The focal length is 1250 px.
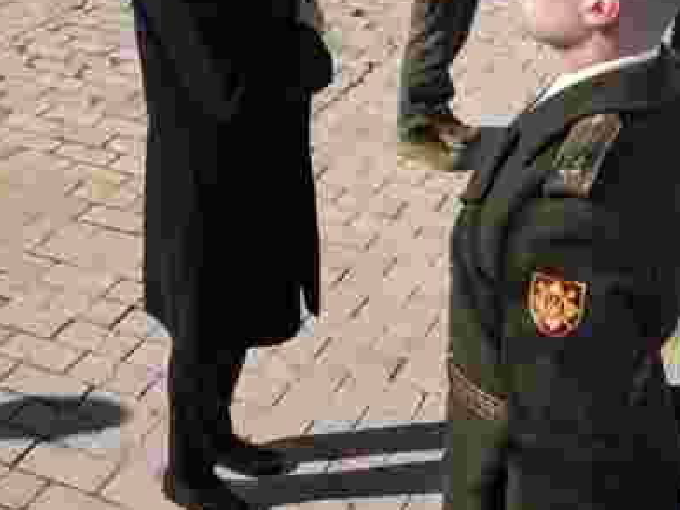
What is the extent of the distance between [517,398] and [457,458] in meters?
0.28

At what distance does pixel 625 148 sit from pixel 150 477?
8.63 feet

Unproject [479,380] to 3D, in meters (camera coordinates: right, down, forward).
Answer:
(0.26, 0.24, 2.36)

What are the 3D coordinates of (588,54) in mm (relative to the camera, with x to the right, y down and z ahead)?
(452, -363, 2217)

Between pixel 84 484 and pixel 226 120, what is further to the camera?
pixel 84 484

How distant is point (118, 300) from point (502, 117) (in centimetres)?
259

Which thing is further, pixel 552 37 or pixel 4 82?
pixel 4 82

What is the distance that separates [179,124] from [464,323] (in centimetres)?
133

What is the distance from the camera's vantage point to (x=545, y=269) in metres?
2.10

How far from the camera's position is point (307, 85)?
3.47 m

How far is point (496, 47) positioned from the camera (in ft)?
25.3

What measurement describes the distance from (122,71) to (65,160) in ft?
3.58

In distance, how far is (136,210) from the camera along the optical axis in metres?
5.79

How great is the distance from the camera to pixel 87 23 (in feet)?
25.6

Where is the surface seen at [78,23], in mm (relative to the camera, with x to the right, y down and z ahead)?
(-1585, -1425, 7806)

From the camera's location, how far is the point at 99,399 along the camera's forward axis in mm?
4666

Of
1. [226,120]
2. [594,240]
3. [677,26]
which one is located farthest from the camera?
[677,26]

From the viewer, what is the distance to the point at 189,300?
3603 millimetres

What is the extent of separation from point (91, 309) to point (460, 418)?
297cm

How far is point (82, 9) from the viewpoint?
801 cm

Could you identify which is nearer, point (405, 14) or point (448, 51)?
point (448, 51)

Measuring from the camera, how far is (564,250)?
81.6 inches

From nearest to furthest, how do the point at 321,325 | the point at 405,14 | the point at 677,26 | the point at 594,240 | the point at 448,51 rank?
the point at 594,240, the point at 677,26, the point at 321,325, the point at 448,51, the point at 405,14
